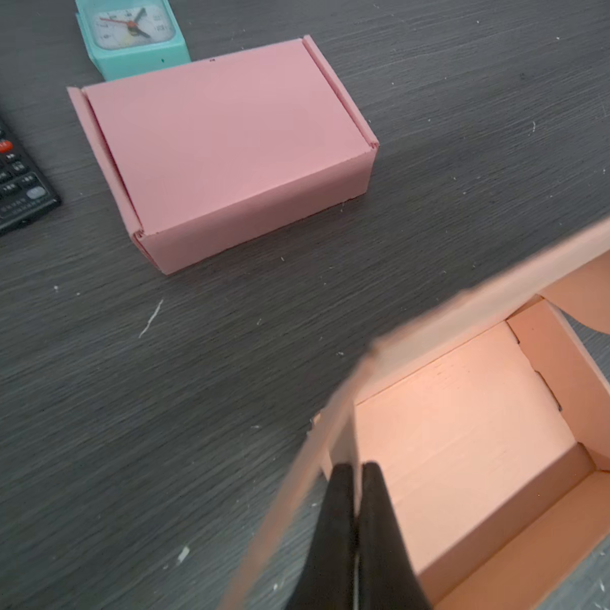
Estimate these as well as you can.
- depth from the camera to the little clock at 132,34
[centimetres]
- 23.8 cm.
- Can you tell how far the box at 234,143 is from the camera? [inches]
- 8.0 in.
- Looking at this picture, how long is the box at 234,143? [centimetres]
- 15.3 cm.
